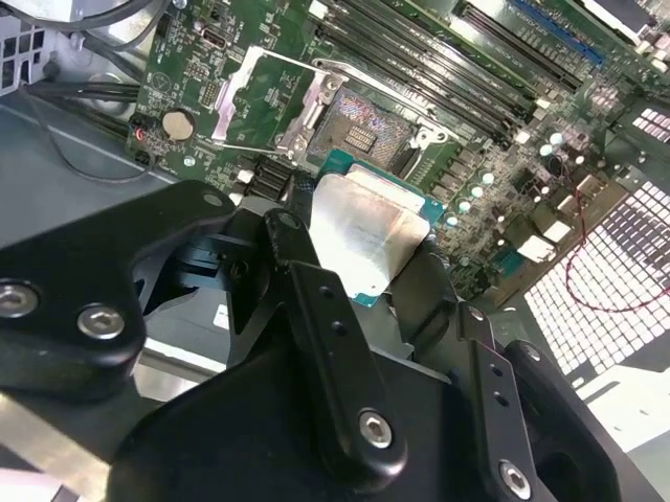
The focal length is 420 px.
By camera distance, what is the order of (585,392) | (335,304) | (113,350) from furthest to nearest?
(585,392) → (335,304) → (113,350)

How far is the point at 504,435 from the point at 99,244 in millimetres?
80

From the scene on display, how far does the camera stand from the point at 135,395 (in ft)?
0.20

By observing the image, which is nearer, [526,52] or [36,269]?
[36,269]

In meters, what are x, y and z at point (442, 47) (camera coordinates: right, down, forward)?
(0.065, -0.121, 0.247)

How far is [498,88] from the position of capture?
0.26 m

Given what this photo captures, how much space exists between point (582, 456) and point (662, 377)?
0.513ft

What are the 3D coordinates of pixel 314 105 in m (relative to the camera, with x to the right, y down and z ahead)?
(-0.012, -0.093, 0.268)

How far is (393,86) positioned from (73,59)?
214 millimetres

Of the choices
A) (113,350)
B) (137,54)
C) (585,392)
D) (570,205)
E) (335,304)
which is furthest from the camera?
(570,205)

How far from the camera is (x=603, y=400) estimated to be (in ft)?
0.75

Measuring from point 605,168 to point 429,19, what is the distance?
0.535ft

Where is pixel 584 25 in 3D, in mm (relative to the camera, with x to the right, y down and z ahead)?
(118, -105, 193)

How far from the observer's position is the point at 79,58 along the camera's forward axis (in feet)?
0.90

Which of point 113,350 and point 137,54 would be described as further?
point 137,54

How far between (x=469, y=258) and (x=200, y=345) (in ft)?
0.75

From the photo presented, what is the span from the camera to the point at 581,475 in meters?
0.09

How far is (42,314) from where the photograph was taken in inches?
2.21

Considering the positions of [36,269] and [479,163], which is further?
[479,163]

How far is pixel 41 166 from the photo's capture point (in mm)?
248

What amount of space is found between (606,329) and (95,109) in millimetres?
365

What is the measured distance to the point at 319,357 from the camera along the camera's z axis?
70 mm

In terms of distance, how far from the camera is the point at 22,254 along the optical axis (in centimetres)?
6.3
